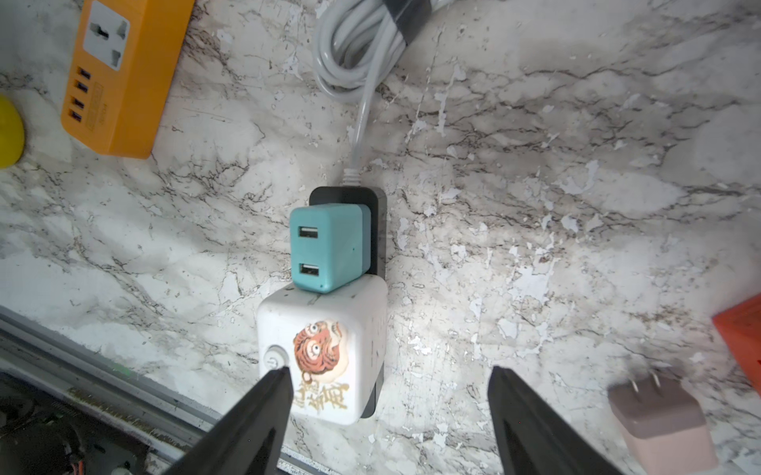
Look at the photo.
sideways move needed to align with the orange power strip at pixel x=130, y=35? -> 17.9 cm to the left.
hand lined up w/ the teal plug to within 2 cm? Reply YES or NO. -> NO.
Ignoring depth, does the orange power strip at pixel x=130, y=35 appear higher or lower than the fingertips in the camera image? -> Higher.
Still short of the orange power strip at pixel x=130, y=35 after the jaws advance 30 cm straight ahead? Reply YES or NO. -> NO.
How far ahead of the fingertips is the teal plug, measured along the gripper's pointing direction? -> 5.9 cm.
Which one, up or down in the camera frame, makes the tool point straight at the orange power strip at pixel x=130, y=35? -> Up.
